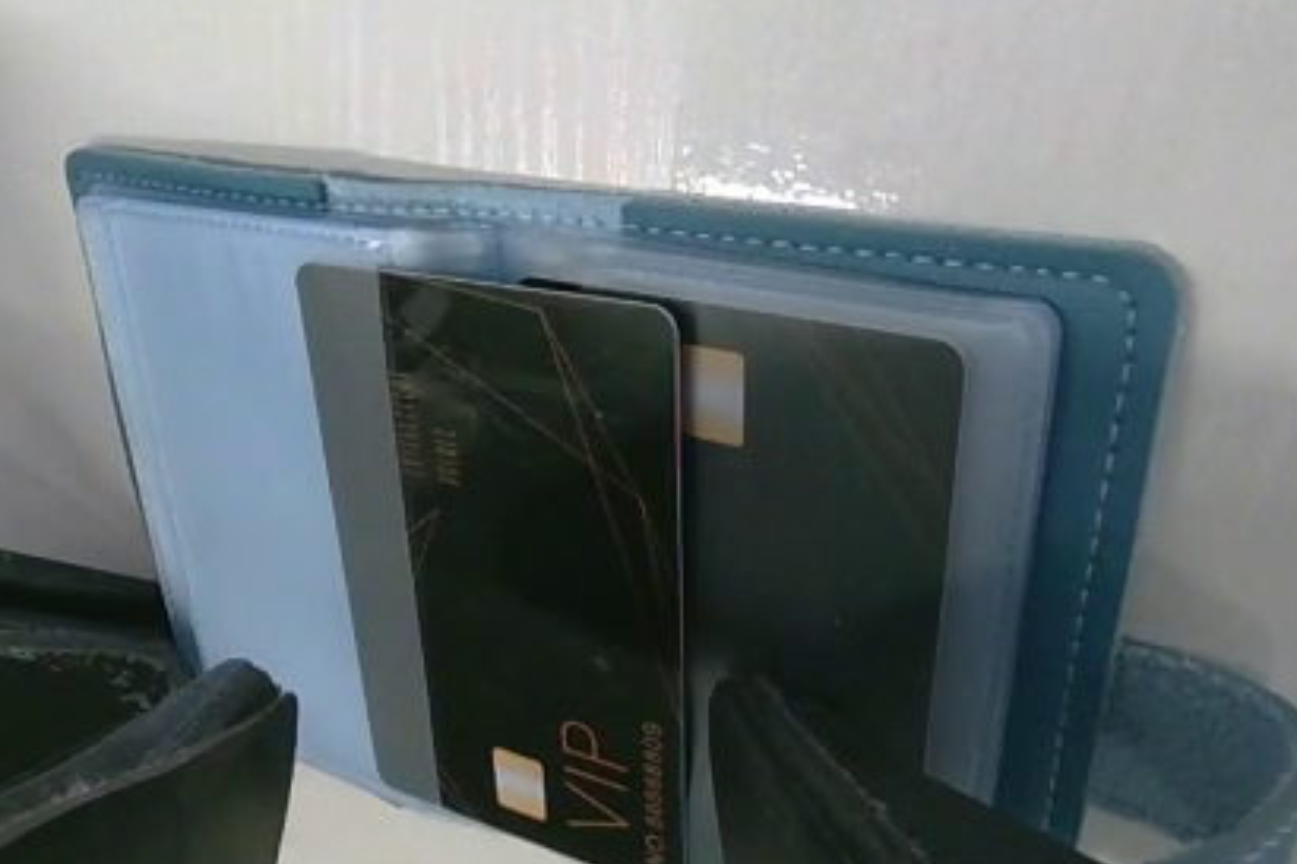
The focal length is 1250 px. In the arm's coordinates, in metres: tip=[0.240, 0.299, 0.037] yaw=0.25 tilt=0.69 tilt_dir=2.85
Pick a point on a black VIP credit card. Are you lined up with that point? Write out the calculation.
Black VIP credit card: pixel (548, 580)
Spot straight below the gripper: (556, 644)
Gap right in the image ≈ -0.002 m
Gap up in the image ≈ 0.009 m
Image right, in the arm's axes = (cos(yaw), sin(yaw)) = (cos(0.25), sin(0.25)) = (0.969, 0.247)
Image up, in the arm's axes = (-sin(yaw), cos(yaw)) = (-0.247, 0.969)
Move = gap right × image right + gap up × image up = -0.002 × (0.969, 0.247) + 0.009 × (-0.247, 0.969) = (-0.004, 0.008) m
Target = tip + move = (0.240, 0.299) + (-0.004, 0.008) = (0.236, 0.307) m
Distance to move = √((-0.004)² + 0.008²) = 0.009 m
Lined up (within 0.02 m)? 0.009 < 0.02, so yes
